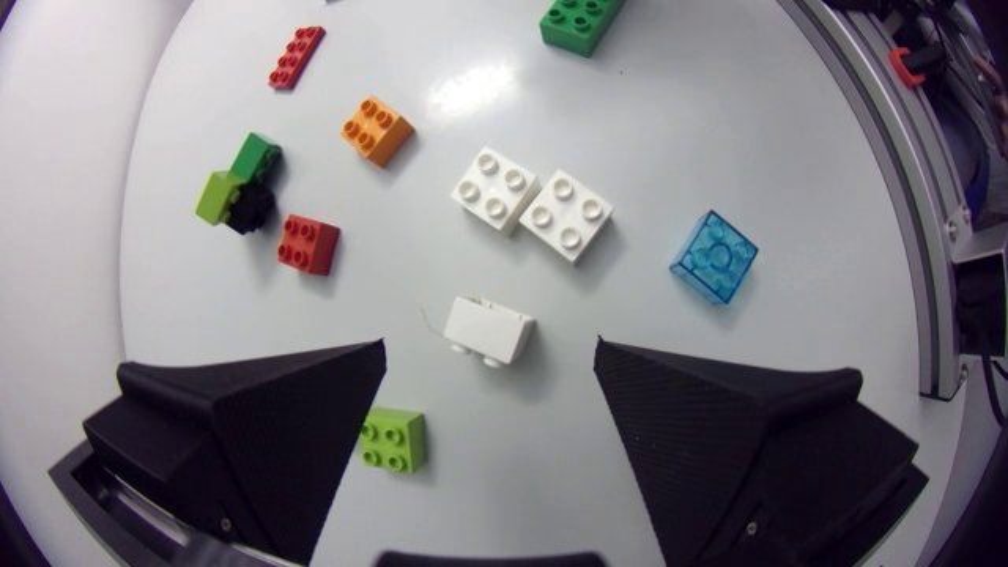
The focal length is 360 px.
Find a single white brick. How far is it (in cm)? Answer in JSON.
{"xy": [490, 329], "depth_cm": 14.6}
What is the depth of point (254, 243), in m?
0.234
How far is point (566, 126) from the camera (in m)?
0.180
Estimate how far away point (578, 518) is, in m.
0.151
